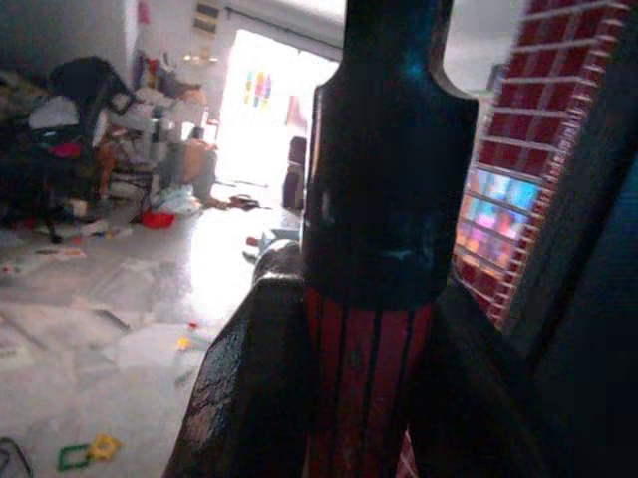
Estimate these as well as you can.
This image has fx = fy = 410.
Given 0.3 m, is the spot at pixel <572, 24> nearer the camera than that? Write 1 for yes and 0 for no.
0
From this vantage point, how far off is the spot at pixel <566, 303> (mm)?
Maybe 676 mm.
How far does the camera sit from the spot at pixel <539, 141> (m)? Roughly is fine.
0.64 m.
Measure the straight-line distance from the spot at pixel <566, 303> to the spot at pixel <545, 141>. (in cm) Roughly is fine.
About 27 cm, straight-line.
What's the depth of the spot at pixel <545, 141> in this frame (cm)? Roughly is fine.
I'd say 63 cm.
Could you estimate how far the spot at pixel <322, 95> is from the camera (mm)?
Its depth is about 61 mm.
